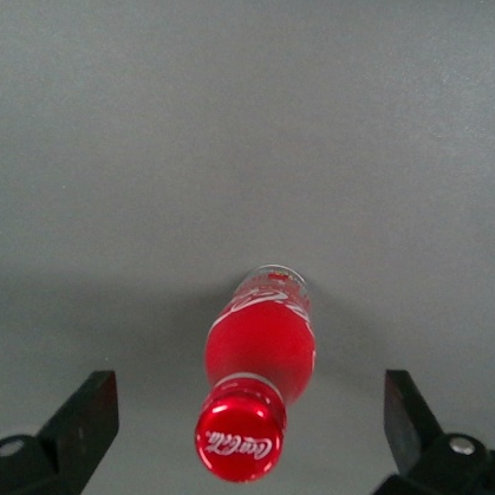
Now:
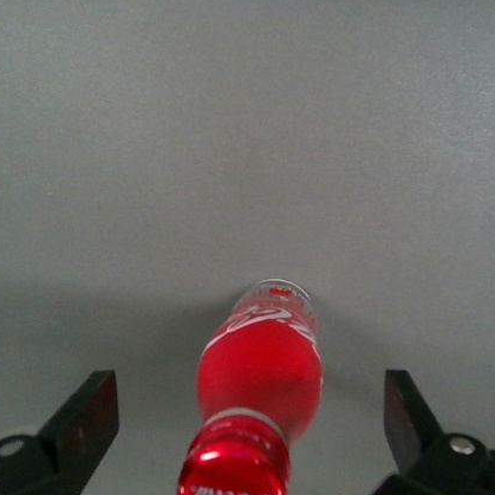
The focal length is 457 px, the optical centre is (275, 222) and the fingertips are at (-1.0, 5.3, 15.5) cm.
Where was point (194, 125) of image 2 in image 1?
[197, 123]
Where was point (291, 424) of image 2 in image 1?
[287, 388]
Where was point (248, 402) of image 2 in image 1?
[251, 368]
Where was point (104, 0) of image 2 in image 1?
[112, 4]
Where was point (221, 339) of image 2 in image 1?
[226, 317]
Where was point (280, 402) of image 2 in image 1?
[278, 369]
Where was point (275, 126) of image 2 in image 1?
[273, 124]
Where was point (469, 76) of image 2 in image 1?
[452, 76]
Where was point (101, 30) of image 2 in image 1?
[109, 33]
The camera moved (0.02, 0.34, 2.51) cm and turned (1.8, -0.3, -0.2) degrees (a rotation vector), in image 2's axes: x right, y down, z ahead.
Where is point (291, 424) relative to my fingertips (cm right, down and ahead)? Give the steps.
In image 1: (287, 388)
Lens distortion: small, but the parallax is too slight for a reliable depth
Depth by eye: about 15.8 cm
Right of the camera = (x - centre x) * depth / focal length = (291 - 275) * 15.8 / 457 = 0.6 cm
Down from the camera = (y - centre y) * depth / focal length = (424 - 222) * 15.8 / 457 = 7.0 cm
Offset = (right, down, depth) - fingertips = (0.6, 7.0, 15.8) - (-1.0, 5.3, 15.5) = (1.6, 1.7, 0.3) cm
Between the fingers? maybe
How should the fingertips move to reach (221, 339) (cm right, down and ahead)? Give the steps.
In image 1: (226, 317)
Lens distortion: small
Without the rotation = (226, 317) rotated by (-1.8, 0.3, 0.2) degrees = (228, 332)
Shift in x = 228 - 221 = 7 px, too small to triangulate
Depth by eye: about 18.5 cm
Right of the camera = (x - centre x) * depth / focal length = (221 - 275) * 18.5 / 457 = -2.2 cm
Down from the camera = (y - centre y) * depth / focal length = (339 - 222) * 18.5 / 457 = 4.7 cm
Offset = (right, down, depth) - fingertips = (-2.2, 4.7, 18.5) - (-1.0, 5.3, 15.5) = (-1.2, -0.6, 3.0) cm
Between the fingers? no
